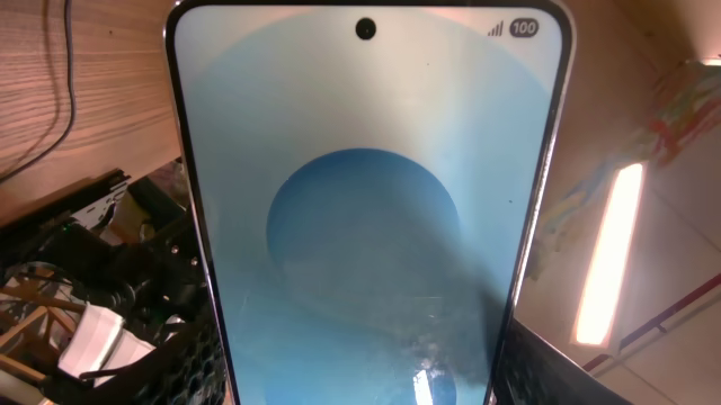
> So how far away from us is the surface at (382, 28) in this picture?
It's about 64mm away.
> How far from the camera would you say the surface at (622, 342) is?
The camera is 2061mm from the surface at (622, 342).
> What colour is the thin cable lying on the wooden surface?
The cable is black.
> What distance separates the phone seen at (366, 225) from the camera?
79mm from the camera.
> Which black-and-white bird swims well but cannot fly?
A penguin
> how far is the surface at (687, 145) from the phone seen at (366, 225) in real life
The distance is about 2996mm.
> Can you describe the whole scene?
A phone is held upright in front of the camera, between dark textured gripper parts at the bottom edge. To the left are a wood-grain surface with a thin cable and a jumble of dark and white objects below it. To the right, a bright elongated light shines near a pale tiled area.
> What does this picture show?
A smartphone with its screen lit is seen up close, with a wooden surface and some clutter behind it.
